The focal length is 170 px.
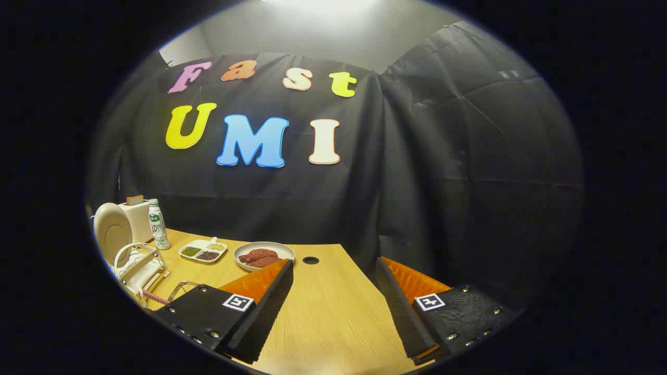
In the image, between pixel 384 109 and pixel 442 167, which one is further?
pixel 384 109

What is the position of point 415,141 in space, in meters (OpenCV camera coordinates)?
(0.405, -0.314, 0.789)

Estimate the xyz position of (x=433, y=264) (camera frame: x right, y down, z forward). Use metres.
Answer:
(0.440, 0.369, 0.632)

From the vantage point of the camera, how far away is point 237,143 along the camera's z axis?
72.8 centimetres

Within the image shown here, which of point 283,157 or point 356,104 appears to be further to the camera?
point 356,104

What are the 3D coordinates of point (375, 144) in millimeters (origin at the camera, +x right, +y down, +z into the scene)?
(228, -348, 983)

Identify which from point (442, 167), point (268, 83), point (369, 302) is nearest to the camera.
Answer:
point (369, 302)

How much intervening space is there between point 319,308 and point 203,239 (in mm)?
543

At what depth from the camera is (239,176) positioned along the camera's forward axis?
29.13 inches

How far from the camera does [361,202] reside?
3.093 feet

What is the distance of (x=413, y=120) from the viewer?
2.586 ft

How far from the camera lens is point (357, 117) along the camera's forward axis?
966 mm

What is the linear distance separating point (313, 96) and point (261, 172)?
2.051 feet

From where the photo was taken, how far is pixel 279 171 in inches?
32.34

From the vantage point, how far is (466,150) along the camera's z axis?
538 mm

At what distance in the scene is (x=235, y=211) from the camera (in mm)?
731

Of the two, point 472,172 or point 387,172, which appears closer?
point 472,172

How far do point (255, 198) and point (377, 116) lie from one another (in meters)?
0.933

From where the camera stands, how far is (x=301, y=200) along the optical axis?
85.7 cm

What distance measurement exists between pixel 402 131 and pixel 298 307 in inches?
40.49

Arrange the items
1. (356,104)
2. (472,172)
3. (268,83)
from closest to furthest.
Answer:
(472,172) < (268,83) < (356,104)

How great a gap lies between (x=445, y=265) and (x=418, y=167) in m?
0.555

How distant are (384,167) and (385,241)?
493 mm
